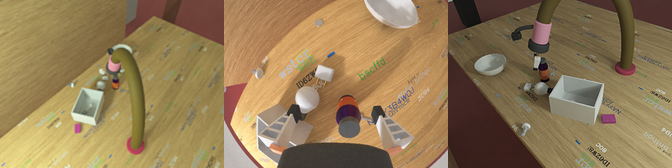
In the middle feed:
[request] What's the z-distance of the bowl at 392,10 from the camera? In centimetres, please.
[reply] 17.5
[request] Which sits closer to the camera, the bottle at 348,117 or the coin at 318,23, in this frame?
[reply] bottle
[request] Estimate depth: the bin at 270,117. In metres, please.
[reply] 0.178
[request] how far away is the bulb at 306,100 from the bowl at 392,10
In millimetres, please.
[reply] 323
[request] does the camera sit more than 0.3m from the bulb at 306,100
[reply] Nope.
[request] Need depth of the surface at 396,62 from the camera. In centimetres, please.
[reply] 20.1
